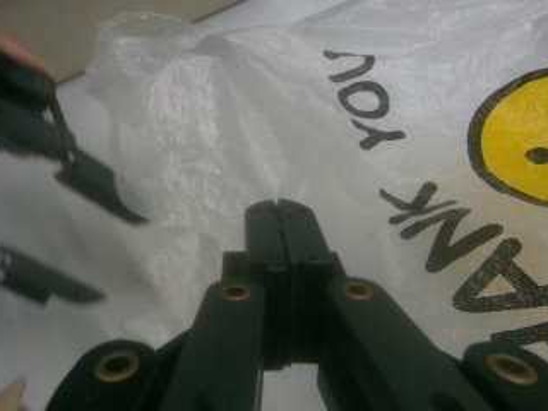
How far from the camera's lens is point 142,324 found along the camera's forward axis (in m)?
0.18

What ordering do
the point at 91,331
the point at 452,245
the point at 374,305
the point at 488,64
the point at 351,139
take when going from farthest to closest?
the point at 488,64
the point at 351,139
the point at 452,245
the point at 91,331
the point at 374,305

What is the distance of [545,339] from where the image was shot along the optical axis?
173 millimetres

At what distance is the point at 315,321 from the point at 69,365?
142 millimetres

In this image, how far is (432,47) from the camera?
0.974 ft

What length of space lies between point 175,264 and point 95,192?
57 mm

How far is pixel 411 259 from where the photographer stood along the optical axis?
0.645 ft

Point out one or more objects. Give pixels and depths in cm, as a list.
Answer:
- bag [410, 110]: 25.7 cm

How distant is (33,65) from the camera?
14.1cm

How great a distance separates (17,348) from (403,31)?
340mm

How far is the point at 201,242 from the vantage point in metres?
0.20

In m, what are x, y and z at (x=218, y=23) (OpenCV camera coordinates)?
(-0.050, -0.162, 0.327)

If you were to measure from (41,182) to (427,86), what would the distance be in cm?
26.7

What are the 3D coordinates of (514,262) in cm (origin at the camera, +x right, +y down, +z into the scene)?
(11.9, 2.8, 19.4)

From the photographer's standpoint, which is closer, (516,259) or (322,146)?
(516,259)

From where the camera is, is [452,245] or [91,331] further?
[452,245]

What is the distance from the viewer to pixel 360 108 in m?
0.26

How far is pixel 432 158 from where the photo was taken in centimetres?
23.4
